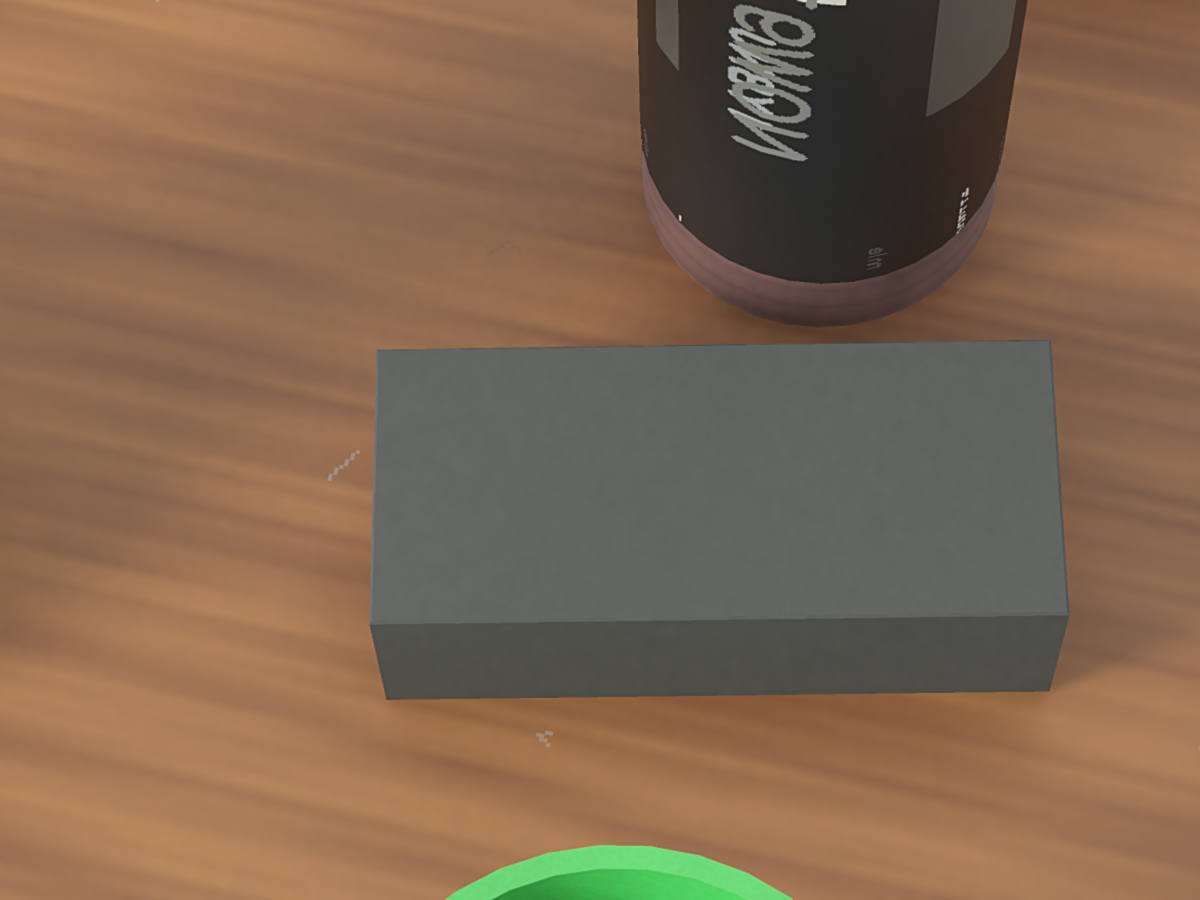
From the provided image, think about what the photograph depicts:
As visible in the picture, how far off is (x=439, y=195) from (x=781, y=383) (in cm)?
8.0

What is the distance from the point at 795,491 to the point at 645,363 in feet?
0.099

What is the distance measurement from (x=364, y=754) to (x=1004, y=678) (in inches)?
3.81

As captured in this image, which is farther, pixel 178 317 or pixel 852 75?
pixel 178 317

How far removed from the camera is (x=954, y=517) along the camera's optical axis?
49.9 cm

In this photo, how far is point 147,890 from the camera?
0.511 m

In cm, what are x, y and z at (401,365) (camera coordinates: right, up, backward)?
(-3.0, 1.3, -51.2)

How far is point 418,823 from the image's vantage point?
0.514 m

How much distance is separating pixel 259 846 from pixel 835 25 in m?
0.151

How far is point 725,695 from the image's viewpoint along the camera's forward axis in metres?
0.521

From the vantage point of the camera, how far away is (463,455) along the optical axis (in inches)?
19.90

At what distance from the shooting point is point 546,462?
50.5 cm

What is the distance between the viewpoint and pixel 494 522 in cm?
50.1

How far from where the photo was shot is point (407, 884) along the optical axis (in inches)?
20.09

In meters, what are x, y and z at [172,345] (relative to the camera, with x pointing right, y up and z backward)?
(-0.068, 0.017, -0.549)

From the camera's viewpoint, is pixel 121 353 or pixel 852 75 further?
pixel 121 353

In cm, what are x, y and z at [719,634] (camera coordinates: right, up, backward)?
(1.7, -2.7, -49.9)

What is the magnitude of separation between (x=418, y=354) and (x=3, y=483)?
0.074 meters

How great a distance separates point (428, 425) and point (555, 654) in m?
0.039

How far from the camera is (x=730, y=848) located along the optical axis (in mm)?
511

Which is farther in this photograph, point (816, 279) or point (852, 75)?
point (816, 279)
